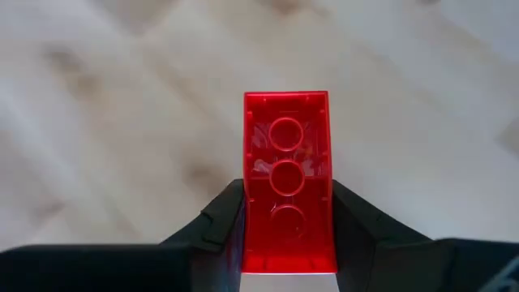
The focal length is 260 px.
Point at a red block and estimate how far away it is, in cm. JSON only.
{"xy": [287, 147], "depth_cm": 9.3}
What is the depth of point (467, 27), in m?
0.13
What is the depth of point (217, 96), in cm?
14.1
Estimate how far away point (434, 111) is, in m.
0.13
